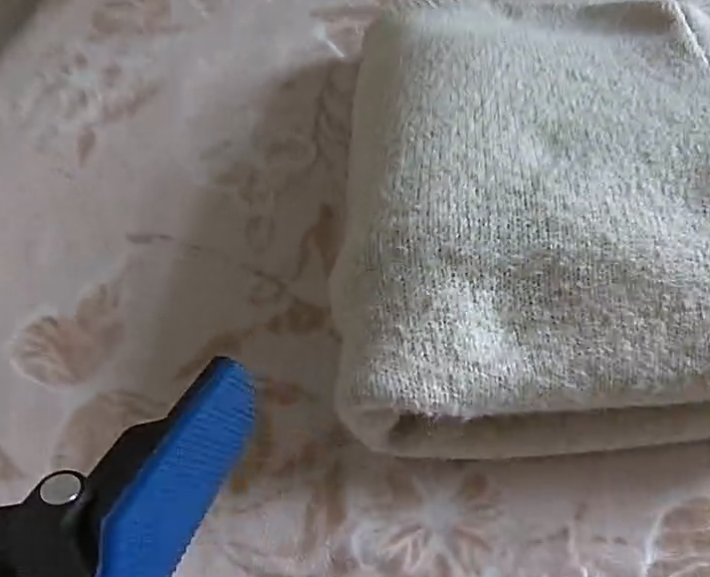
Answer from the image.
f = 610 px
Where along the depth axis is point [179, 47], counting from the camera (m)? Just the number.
0.426
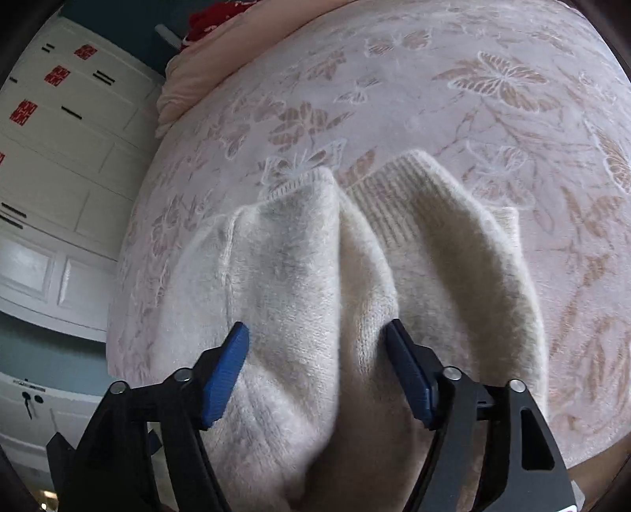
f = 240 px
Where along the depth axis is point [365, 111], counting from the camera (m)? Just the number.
0.219
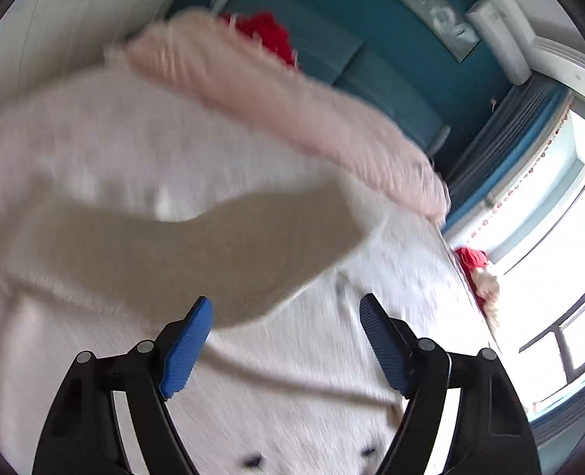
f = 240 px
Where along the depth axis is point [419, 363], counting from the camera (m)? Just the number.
0.064
